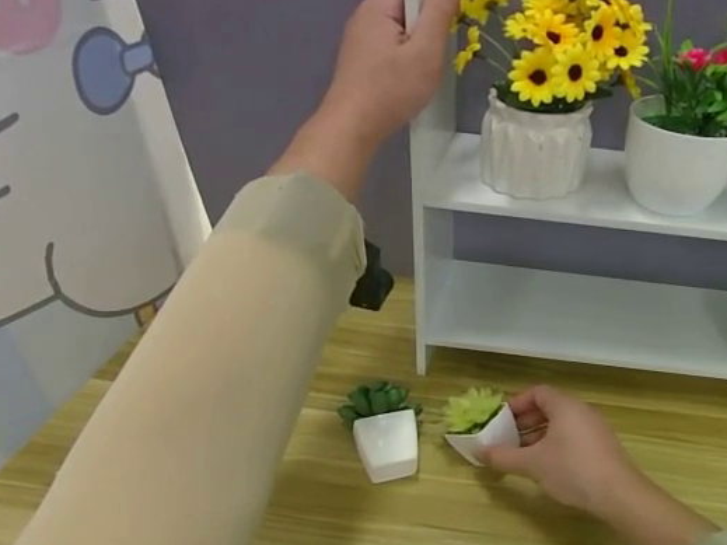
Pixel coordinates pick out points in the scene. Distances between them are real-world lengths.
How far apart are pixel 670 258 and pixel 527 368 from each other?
8.25 inches

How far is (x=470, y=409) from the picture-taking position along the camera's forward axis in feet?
1.698

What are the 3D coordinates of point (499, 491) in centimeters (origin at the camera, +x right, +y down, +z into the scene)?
(11.4, 20.9, 53.0)

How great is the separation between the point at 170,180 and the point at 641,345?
525mm

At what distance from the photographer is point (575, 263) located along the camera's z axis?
680 mm

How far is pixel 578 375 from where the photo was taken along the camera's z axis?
631 mm

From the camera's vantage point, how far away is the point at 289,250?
351 mm

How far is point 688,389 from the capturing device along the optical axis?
59.9 centimetres

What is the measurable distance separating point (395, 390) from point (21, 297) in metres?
0.309

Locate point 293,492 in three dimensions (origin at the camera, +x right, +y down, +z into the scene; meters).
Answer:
(-0.055, 0.201, 0.550)

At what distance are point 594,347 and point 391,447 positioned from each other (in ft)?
0.733

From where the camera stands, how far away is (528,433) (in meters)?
0.540

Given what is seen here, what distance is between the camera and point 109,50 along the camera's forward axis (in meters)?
0.620

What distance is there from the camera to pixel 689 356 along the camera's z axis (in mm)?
566

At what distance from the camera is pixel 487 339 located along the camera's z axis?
0.620m

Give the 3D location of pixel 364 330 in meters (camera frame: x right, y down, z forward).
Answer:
(0.002, 0.073, 0.738)
